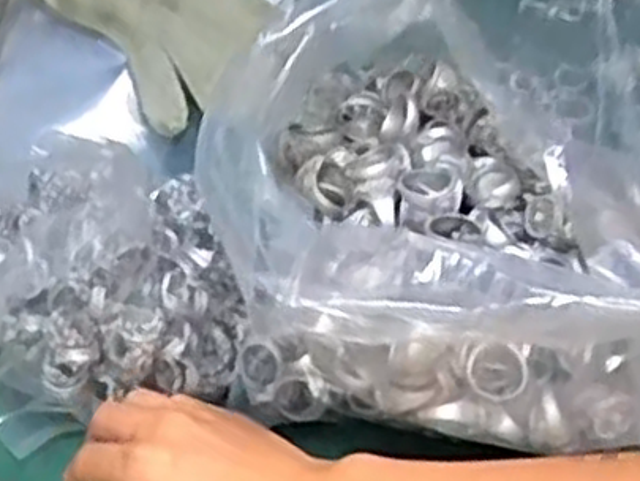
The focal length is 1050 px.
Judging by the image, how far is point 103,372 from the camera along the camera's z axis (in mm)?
498

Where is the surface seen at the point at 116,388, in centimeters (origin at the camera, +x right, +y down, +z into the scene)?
(-9.8, 7.0, 49.9)

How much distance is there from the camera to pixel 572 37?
0.705 m

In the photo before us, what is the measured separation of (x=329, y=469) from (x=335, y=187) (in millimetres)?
140

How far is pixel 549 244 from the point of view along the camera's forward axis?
0.474 m

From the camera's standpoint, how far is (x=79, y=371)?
0.491 meters

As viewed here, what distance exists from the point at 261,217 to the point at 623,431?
0.165 metres

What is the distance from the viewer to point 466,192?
0.480 metres

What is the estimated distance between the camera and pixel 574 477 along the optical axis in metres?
0.401

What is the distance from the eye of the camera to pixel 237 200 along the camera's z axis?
16.05 inches

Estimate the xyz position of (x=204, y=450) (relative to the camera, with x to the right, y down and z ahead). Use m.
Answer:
(-0.047, 0.084, 0.424)

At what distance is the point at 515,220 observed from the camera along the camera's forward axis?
1.602ft

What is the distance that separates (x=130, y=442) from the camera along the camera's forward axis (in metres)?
0.434

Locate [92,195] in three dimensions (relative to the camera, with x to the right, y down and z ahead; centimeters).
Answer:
(-11.1, -2.2, 50.5)
